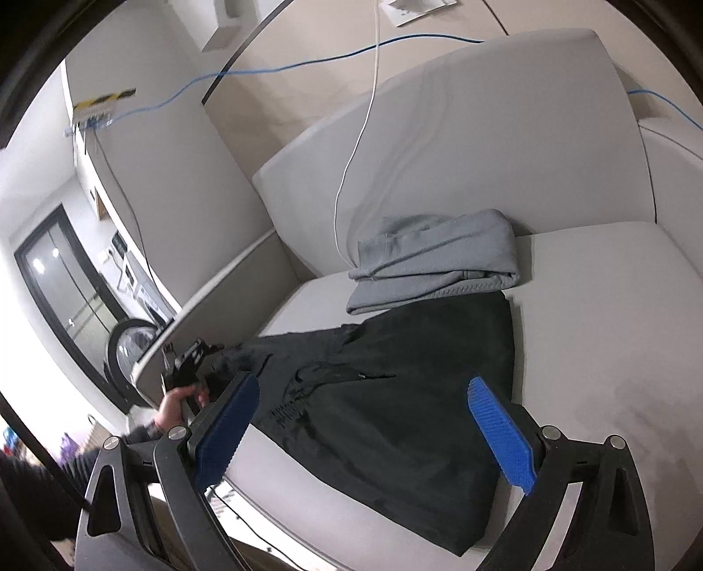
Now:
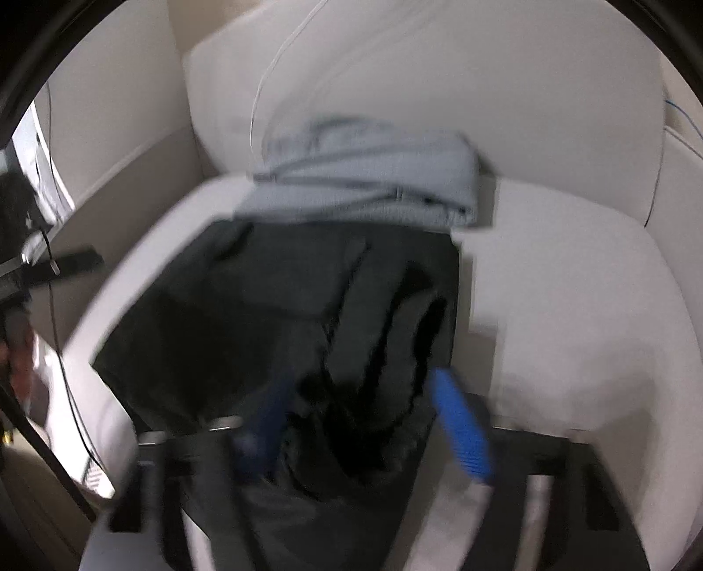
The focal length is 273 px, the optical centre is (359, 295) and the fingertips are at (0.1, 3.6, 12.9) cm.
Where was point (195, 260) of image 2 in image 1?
[325, 348]
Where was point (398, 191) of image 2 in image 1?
[464, 272]
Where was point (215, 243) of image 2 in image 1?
[342, 333]
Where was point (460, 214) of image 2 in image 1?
[508, 277]
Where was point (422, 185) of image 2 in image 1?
[479, 263]
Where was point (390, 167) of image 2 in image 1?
[454, 254]
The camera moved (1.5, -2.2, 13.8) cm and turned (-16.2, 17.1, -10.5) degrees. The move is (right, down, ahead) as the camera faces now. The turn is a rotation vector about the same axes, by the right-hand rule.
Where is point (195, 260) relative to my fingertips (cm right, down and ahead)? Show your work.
Match in image 1: (325, 348)
Lens distortion: too large to triangulate
Depth by eye ≈ 23.2 cm
Right of the camera ≈ -16.2 cm
Down from the camera ≈ -3.5 cm
Offset = (right, down, depth) - fingertips = (-16.2, -3.5, 23.2) - (0.1, 3.6, 12.9) = (-16.3, -7.1, 10.3) cm
Between the fingers? no
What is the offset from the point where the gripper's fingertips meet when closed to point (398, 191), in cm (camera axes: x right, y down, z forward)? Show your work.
Match in image 1: (464, 272)
Lens distortion: too large to triangulate
Depth by eye ≈ 28.8 cm
Right of the camera ≈ 4.4 cm
Down from the camera ≈ -11.8 cm
Offset = (right, down, depth) - fingertips = (4.4, -11.8, 28.8) - (0.1, 3.6, 12.9) = (4.3, -15.4, 15.9) cm
Between the fingers? no
